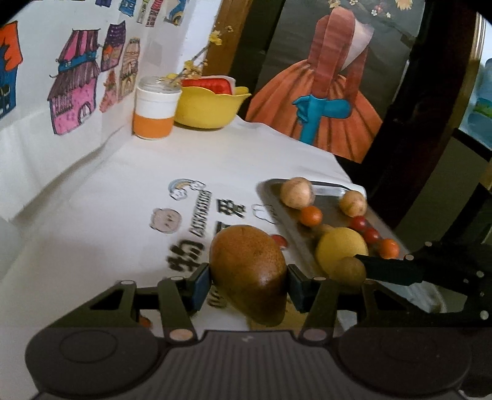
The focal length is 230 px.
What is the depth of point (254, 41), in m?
0.644
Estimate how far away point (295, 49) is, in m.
0.665
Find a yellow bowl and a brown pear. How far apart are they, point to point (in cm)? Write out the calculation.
Yellow bowl: pixel (202, 109), depth ≈ 41.6 cm
Brown pear: pixel (248, 268), depth ≈ 12.7 cm
Difference in the image plane ≈ 25.7 cm
Depth difference = 41.6 - 12.7 = 28.9 cm
Distance = √(difference in the image plane² + depth difference²) = √(25.7² + 28.9²) = 38.7 cm
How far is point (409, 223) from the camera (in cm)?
78.2
